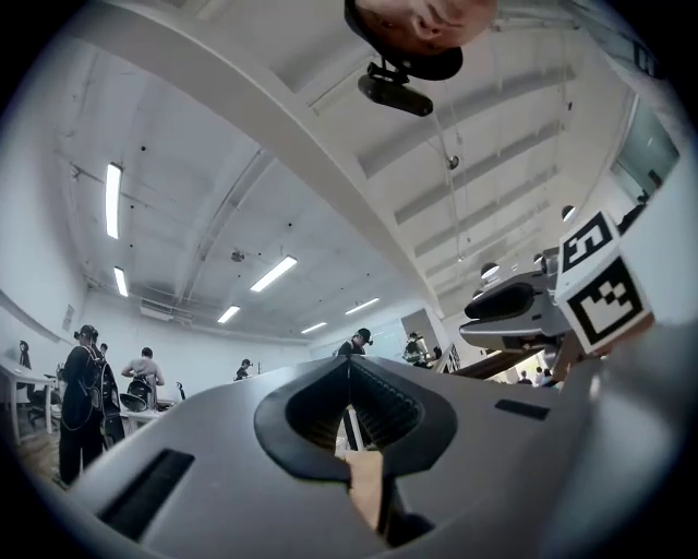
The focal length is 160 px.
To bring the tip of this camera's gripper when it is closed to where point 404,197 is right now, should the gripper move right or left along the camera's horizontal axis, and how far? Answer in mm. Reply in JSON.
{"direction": "right", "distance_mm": 1118}

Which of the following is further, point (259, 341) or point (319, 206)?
point (259, 341)

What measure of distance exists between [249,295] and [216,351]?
7.177 ft

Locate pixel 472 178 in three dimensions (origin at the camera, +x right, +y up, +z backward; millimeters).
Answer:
(2619, 2091, -2684)

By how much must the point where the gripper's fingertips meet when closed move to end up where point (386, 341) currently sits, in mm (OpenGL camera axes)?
(1309, -2172, -5331)

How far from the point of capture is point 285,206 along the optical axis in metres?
2.583

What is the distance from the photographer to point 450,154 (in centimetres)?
231.4

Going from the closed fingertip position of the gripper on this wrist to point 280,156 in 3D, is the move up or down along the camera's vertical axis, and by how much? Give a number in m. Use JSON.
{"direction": "up", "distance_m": 0.707}

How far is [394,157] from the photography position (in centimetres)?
209.0

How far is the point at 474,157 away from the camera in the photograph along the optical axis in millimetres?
2423

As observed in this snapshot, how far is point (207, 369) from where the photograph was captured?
3684 millimetres

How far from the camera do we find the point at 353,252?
4124mm

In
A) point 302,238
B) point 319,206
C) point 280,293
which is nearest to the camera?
point 319,206

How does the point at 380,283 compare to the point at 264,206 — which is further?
the point at 380,283

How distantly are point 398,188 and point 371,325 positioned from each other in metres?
4.640

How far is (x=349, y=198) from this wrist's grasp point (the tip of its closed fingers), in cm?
113.9

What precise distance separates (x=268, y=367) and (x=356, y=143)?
22.351 ft

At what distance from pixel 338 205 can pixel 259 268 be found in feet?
11.029

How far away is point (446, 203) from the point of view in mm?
3349

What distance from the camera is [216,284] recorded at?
371.3cm

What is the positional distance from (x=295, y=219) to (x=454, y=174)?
3.339 metres

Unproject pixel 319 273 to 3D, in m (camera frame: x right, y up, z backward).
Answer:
(-0.828, 0.107, -4.528)

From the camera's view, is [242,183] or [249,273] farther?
[249,273]

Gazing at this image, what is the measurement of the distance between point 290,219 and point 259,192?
2.486 feet

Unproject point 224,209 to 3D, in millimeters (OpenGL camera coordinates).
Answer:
(-1947, 1069, -2108)

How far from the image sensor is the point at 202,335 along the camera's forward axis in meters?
3.984

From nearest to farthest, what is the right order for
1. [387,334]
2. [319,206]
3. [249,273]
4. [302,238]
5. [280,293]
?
[319,206]
[302,238]
[249,273]
[280,293]
[387,334]
